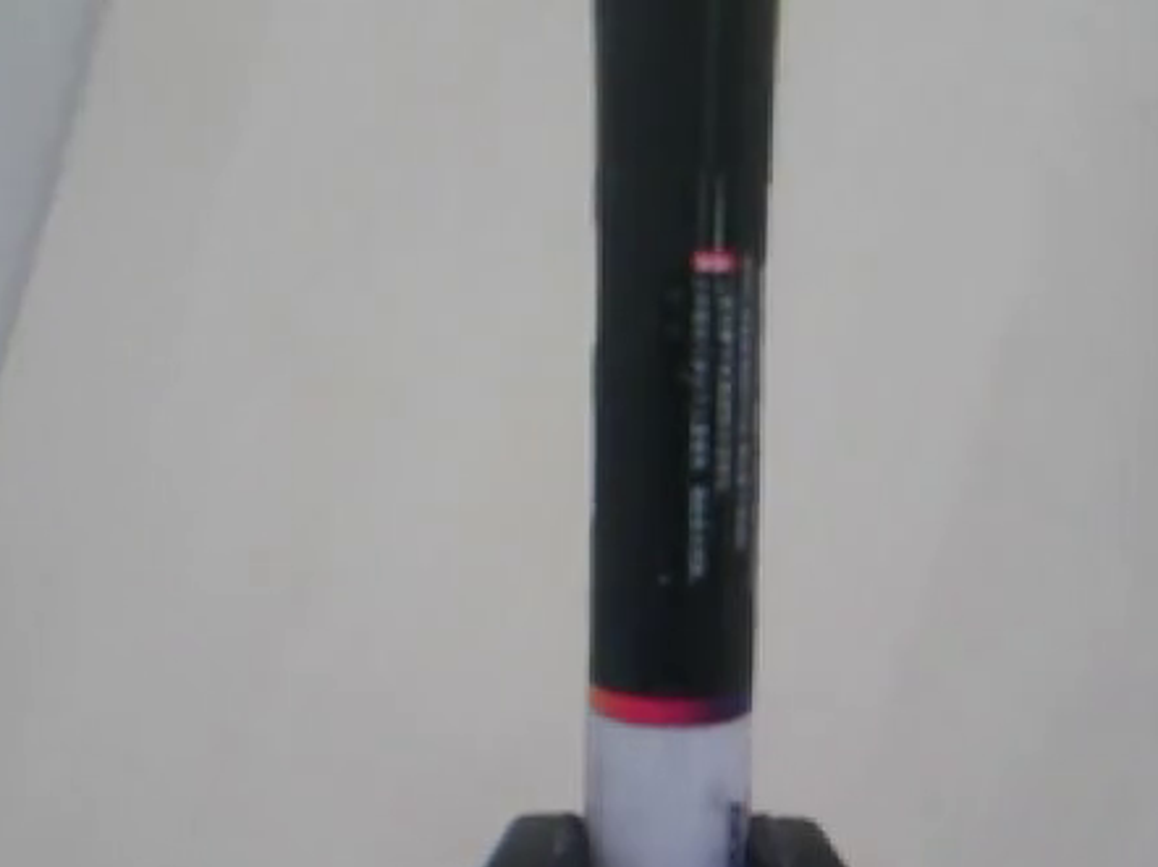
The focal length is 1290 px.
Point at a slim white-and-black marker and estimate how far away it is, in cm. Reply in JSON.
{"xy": [682, 64], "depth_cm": 9.5}
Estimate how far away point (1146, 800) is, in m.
0.160
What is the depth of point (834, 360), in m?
0.182
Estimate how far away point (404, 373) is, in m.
0.218
